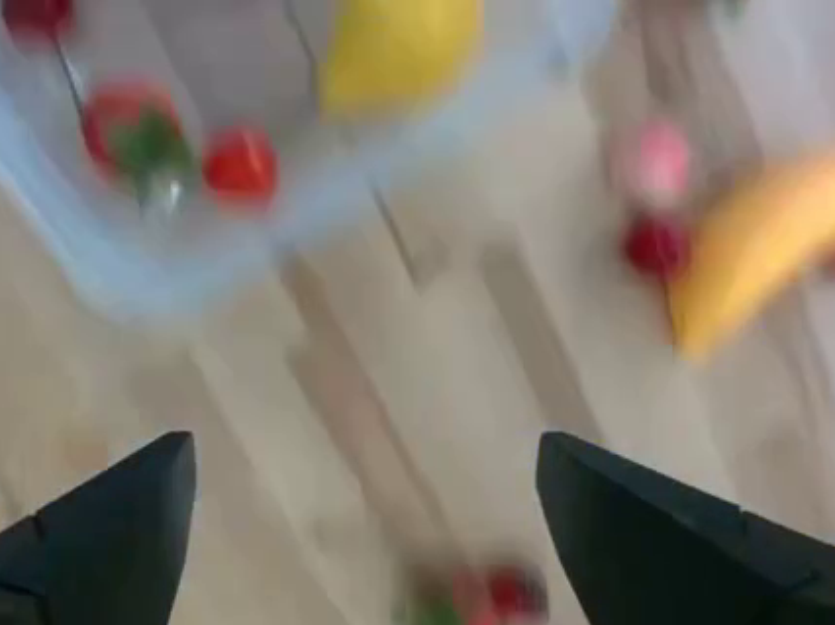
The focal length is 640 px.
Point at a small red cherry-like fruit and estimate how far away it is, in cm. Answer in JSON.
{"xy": [655, 243], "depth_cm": 24.3}
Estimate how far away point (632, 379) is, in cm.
26.3
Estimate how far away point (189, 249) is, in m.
0.239
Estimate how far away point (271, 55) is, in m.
0.229
